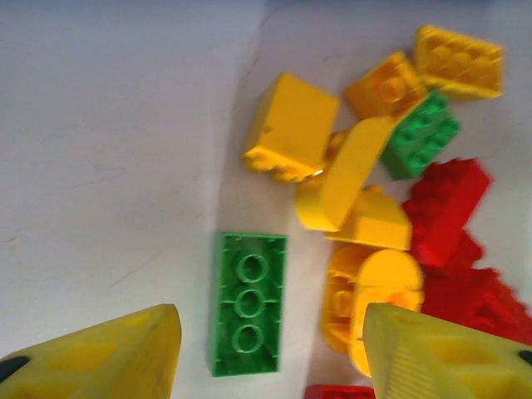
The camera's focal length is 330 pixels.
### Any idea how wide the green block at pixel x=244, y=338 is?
1.3 inches

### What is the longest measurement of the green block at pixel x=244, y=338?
2.5 inches

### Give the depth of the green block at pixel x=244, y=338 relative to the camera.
6.0 inches

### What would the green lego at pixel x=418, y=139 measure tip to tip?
1.9 inches

